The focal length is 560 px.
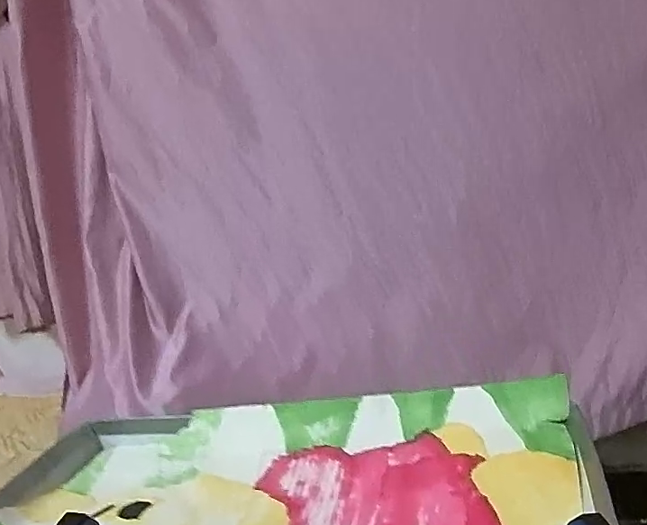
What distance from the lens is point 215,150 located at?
3.133ft

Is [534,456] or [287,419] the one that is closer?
[534,456]

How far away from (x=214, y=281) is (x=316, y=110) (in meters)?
0.342

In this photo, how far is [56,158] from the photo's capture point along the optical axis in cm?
102.1

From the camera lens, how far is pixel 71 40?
3.343ft

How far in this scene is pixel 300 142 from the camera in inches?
36.74

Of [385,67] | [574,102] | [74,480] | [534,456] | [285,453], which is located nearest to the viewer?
[534,456]

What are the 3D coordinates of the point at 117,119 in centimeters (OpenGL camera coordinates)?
(-38.2, 28.1, -97.4)

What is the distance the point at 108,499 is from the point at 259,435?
113mm

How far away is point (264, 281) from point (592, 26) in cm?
70.1

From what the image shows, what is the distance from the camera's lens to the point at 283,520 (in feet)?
0.896

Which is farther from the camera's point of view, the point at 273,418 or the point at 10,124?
the point at 10,124

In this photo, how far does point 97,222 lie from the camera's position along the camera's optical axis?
99.4 centimetres

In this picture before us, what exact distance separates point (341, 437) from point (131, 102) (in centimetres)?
85.2

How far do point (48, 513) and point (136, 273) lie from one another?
0.680 m

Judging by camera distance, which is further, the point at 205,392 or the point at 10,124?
the point at 10,124

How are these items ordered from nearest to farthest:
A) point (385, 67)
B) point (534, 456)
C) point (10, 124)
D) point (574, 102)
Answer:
point (534, 456)
point (574, 102)
point (385, 67)
point (10, 124)

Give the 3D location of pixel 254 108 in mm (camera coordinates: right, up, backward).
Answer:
(-119, 273, -945)

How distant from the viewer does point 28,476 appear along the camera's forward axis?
1.061 feet

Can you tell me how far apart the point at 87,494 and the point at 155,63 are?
831 mm

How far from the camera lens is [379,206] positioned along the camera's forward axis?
0.911m

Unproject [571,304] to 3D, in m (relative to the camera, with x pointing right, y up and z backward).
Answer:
(0.403, -0.057, -0.838)

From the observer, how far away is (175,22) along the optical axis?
93.7 cm
